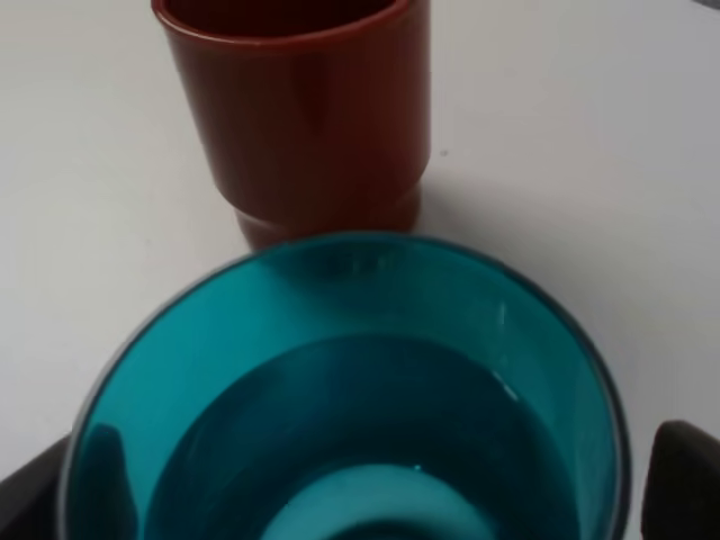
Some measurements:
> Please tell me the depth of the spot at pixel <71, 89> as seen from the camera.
33.5 cm
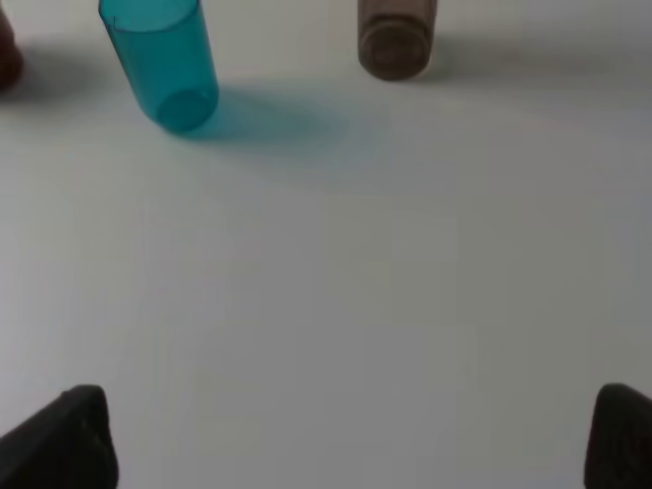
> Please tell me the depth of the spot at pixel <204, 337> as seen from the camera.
33.7 cm
